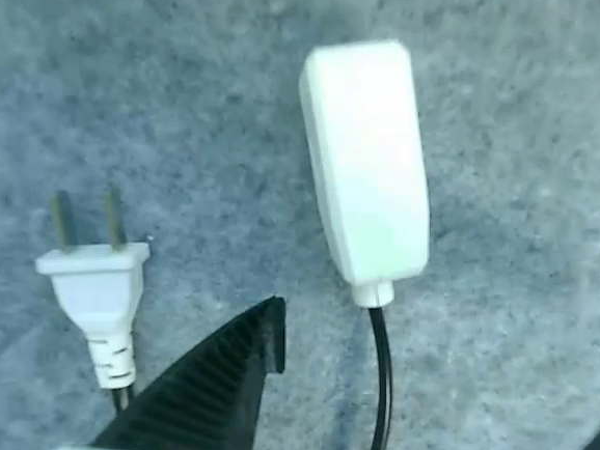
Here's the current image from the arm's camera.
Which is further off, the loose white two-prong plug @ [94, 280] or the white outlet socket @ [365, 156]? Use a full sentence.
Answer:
Out of the loose white two-prong plug @ [94, 280] and the white outlet socket @ [365, 156], the one further from the camera is the loose white two-prong plug.
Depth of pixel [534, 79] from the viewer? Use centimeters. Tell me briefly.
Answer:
Measured from the camera, pixel [534, 79] is 12.2 centimeters away.
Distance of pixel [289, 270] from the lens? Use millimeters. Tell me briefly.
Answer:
Pixel [289, 270] sits 131 millimeters from the camera.
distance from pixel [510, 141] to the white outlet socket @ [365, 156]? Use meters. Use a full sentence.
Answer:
Pixel [510, 141] and the white outlet socket @ [365, 156] sit about 0.048 meters from each other.
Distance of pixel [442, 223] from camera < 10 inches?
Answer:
yes
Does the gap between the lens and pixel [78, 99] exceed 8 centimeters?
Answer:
yes
